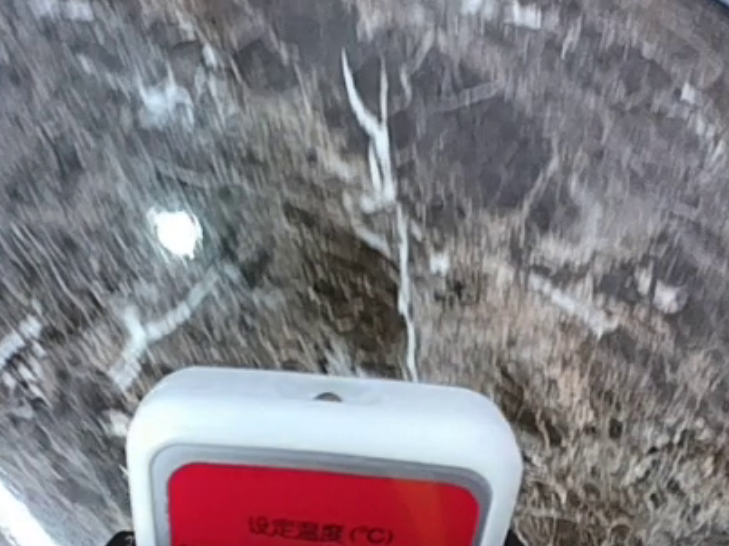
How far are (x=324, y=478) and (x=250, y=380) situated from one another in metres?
0.017

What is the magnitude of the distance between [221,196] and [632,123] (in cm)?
20.4

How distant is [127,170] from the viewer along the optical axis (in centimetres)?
28.5

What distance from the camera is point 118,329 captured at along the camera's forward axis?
0.269 metres

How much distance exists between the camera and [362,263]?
273mm

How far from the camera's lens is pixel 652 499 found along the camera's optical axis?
0.247m

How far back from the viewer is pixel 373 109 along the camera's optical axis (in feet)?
0.948

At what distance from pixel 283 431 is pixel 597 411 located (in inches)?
8.39

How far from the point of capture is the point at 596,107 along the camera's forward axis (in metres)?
0.287

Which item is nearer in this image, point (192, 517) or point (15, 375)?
point (192, 517)

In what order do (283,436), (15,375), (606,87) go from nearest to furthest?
(283,436) → (15,375) → (606,87)

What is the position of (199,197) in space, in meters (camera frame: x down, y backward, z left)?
(-0.035, -0.281, 0.077)

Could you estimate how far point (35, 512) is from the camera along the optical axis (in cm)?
25.0

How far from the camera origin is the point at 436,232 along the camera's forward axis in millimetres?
275

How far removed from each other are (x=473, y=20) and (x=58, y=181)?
22.8 centimetres

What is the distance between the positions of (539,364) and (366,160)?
0.121m

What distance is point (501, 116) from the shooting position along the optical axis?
286 mm

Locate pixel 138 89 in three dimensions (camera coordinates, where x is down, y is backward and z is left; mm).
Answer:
(-95, -295, 116)

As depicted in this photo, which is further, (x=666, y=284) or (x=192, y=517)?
(x=666, y=284)

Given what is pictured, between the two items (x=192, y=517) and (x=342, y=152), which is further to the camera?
(x=342, y=152)

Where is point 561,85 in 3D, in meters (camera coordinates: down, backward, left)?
(-0.092, -0.290, -0.099)

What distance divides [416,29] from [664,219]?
0.154 meters

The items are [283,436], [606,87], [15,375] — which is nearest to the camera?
[283,436]
